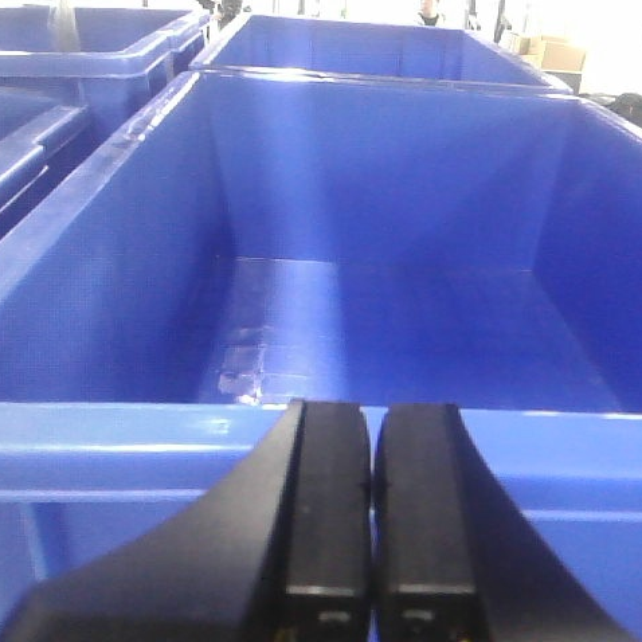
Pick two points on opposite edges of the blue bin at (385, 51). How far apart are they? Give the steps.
Real span ≈ 34.1 cm
Edge pixels: (217, 41), (522, 60)
Span in the image = √((522 - 217)² + (60 - 41)²) = 306 px
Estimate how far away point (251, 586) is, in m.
0.063
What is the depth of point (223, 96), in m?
0.561
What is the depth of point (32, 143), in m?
0.364
